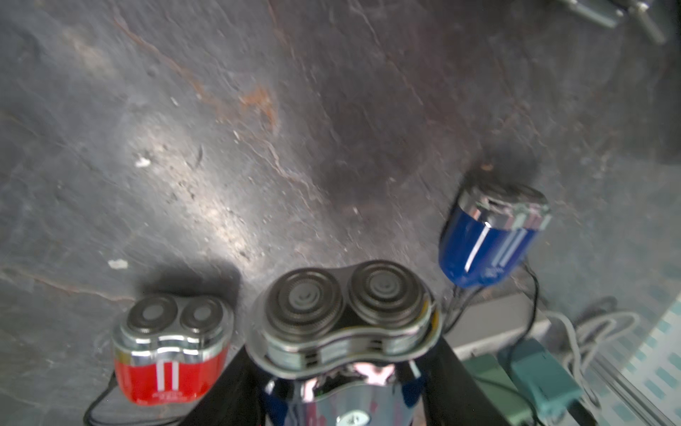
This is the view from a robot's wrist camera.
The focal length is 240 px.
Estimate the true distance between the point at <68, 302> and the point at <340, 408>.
Approx. 16.7 centimetres.
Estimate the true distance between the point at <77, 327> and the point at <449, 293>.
Approx. 26.1 centimetres.
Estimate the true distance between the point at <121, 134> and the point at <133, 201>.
Approx. 3.0 centimetres.
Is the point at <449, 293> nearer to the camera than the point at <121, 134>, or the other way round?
The point at <121, 134>.
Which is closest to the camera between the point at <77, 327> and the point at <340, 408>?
The point at <340, 408>.
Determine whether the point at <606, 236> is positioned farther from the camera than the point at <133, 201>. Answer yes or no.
Yes.
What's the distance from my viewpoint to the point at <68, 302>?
Approx. 13.1 centimetres.
